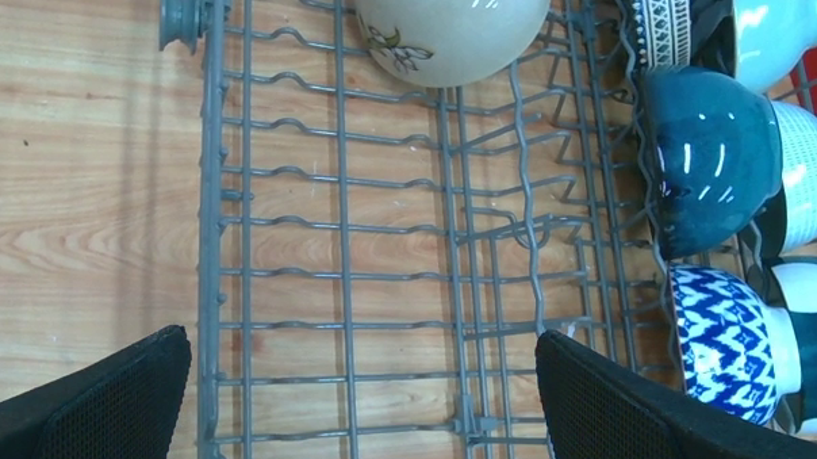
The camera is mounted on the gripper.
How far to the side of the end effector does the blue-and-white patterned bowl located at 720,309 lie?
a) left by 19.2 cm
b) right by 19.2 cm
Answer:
b
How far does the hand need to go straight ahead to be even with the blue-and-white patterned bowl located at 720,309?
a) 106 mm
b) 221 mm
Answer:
a
